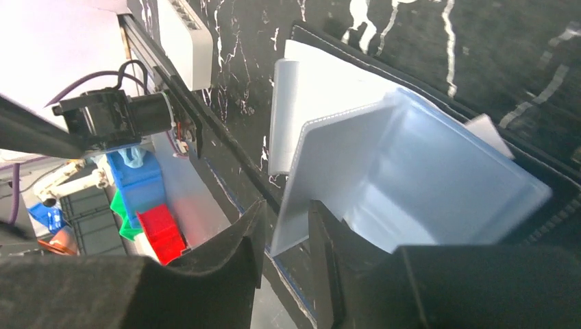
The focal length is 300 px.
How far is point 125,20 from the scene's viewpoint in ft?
2.10

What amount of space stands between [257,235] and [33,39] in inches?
28.58

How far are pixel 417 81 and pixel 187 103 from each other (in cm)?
38.2

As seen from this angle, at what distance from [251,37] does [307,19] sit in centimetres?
7.4

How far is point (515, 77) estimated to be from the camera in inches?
4.12

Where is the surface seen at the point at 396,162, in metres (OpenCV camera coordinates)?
(0.052, -0.003, 0.146)

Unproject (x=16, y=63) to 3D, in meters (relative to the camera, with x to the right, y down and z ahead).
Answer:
(-0.539, -0.205, 0.578)

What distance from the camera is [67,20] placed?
0.59 m

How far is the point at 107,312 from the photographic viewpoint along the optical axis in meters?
0.03

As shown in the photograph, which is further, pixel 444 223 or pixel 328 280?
pixel 444 223

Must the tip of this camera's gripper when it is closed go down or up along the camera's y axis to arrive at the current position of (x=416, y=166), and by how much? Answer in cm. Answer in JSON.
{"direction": "up", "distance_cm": 1.9}

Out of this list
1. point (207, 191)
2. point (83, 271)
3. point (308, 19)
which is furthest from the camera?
point (207, 191)

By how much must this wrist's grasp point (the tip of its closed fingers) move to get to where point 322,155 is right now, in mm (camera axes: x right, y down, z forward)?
(16, -24, -17)

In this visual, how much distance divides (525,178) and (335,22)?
119 millimetres

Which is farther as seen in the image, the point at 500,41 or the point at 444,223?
the point at 444,223

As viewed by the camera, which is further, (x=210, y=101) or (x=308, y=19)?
(x=210, y=101)

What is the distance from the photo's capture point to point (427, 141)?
130 millimetres

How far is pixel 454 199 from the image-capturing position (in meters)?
0.13

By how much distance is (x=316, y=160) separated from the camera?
0.13 meters

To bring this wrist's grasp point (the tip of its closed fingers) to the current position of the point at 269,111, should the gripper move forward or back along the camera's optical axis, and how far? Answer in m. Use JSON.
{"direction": "forward", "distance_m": 0.102}

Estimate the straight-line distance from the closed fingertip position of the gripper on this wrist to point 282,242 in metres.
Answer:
0.02

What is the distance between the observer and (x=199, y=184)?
0.52 meters

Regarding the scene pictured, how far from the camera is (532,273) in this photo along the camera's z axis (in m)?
0.03

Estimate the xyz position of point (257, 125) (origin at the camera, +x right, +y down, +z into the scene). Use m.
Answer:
(-0.032, -0.039, 0.278)

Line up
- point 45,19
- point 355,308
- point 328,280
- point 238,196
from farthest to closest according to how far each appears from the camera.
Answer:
point 45,19
point 238,196
point 328,280
point 355,308

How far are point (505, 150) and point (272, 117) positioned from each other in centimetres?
12.8

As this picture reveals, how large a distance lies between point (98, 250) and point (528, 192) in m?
2.85
